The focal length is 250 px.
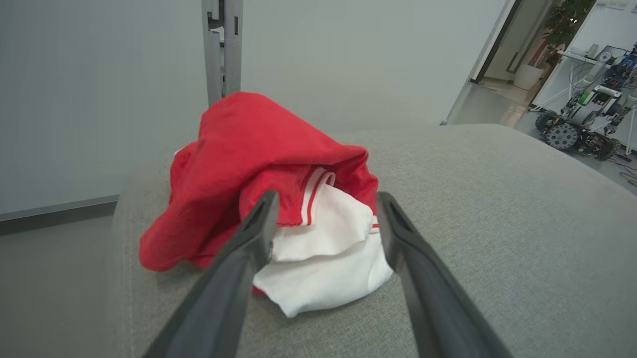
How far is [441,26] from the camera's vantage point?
31.67 inches

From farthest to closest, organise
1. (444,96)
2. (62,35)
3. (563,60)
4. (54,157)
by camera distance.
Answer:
(563,60)
(444,96)
(54,157)
(62,35)

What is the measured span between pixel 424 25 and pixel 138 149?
2.959ft

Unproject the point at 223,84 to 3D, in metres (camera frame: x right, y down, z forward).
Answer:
(-0.232, -0.229, 0.594)

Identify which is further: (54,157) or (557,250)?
(54,157)

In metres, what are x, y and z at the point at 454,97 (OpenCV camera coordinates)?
(0.616, -0.365, 1.093)

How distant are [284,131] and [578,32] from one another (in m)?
3.940

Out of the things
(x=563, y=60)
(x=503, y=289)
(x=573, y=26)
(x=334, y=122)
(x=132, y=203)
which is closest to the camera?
(x=503, y=289)

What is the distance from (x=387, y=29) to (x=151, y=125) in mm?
690

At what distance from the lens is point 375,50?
0.736 m

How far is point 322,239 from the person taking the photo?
0.195m

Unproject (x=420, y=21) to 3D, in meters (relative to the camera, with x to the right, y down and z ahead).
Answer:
(0.321, -0.493, 0.752)

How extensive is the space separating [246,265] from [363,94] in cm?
82.2

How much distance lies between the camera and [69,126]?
1.573 ft

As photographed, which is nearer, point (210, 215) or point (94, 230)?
point (210, 215)

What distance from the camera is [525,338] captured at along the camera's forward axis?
0.686 ft

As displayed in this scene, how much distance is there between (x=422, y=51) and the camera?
834 mm

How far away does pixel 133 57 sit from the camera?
468 millimetres

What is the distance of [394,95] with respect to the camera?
2.951 feet

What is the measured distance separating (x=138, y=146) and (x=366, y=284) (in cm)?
62.1

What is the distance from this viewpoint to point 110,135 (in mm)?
528

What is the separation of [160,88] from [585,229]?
830mm

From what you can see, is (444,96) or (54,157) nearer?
(54,157)
